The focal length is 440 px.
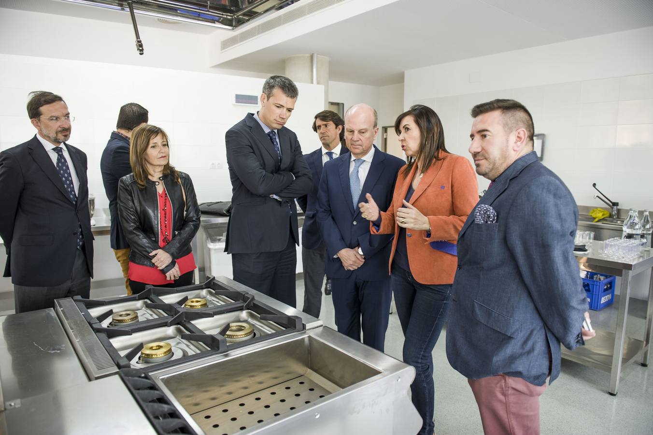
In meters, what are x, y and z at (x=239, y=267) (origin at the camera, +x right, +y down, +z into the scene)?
(-0.47, 0.27, 2.35)

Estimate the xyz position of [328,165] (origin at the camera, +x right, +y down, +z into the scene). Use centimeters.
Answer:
(1, -29, 238)

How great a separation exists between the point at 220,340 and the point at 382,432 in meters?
0.43

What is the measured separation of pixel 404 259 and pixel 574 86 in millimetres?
4337

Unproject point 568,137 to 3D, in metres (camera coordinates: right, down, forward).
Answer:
(2.91, -0.97, 5.23)

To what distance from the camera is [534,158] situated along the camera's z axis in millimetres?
1367

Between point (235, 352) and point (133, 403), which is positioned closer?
point (133, 403)

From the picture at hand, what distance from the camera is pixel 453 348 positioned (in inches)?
58.6

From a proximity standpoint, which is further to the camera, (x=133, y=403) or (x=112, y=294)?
(x=112, y=294)

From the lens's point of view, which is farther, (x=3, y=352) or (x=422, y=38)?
(x=422, y=38)

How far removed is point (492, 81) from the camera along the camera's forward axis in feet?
19.3

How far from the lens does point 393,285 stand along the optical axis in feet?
6.89

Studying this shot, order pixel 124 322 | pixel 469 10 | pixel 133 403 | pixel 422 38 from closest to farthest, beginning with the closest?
1. pixel 133 403
2. pixel 124 322
3. pixel 469 10
4. pixel 422 38

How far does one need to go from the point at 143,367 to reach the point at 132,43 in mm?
6270

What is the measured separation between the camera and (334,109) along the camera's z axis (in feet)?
27.0

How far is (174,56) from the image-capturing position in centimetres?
658

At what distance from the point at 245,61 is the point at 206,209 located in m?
3.07

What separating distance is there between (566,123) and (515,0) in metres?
1.98

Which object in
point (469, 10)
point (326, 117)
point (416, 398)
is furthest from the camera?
point (469, 10)

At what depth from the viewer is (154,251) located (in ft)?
7.20

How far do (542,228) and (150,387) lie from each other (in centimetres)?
107

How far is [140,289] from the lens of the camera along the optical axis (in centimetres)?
224

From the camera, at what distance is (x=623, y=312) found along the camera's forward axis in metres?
2.68
